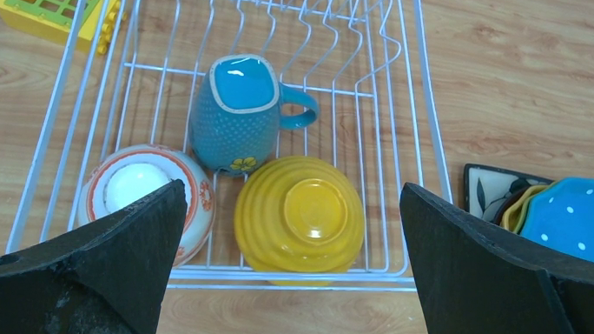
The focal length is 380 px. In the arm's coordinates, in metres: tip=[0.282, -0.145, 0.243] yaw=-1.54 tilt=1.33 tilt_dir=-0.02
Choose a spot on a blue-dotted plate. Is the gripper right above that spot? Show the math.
Blue-dotted plate: at (591, 217)
Going straight down, the gripper lands at: (237, 262)
Gap right in the image ≈ 0.358 m
Gap up in the image ≈ 0.052 m
Image right, in the arm's axes = (cos(yaw), sin(yaw)) = (cos(-1.54), sin(-1.54)) = (0.031, -1.000)
Image up, in the arm's axes = (-sin(yaw), cos(yaw)) = (1.000, 0.031)
Move = gap right · image right + gap up · image up = 0.358 · (0.031, -1.000) + 0.052 · (1.000, 0.031) = (0.063, -0.356) m
Goal = tip + move = (0.282, -0.145) + (0.063, -0.356) = (0.345, -0.501) m
Distance to move = √(0.063² + (-0.356)²) = 0.362 m
Lined up (within 0.02 m)? 0.362 ≥ 0.02, so no
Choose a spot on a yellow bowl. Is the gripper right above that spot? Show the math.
Yellow bowl: at (300, 223)
Going straight down, the gripper lands at: (237, 262)
Gap right in the image ≈ 0.043 m
Gap up in the image ≈ 0.025 m
Image right, in the arm's axes = (cos(yaw), sin(yaw)) = (cos(-1.54), sin(-1.54)) = (0.031, -1.000)
Image up, in the arm's axes = (-sin(yaw), cos(yaw)) = (1.000, 0.031)
Move = gap right · image right + gap up · image up = 0.043 · (0.031, -1.000) + 0.025 · (1.000, 0.031) = (0.026, -0.042) m
Goal = tip + move = (0.282, -0.145) + (0.026, -0.042) = (0.308, -0.187) m
Distance to move = √(0.026² + (-0.042)²) = 0.049 m
Lined up (within 0.02 m)? 0.049 ≥ 0.02, so no
